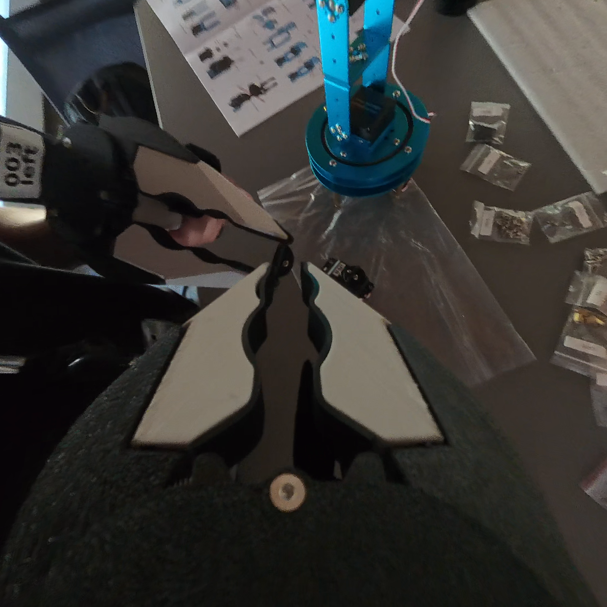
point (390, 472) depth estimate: 6 centimetres.
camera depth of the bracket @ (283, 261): 16 centimetres.
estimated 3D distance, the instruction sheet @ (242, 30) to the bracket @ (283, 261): 53 centimetres.
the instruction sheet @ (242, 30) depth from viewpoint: 48 centimetres.
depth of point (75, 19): 86 centimetres.
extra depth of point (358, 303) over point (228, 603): 6 centimetres.
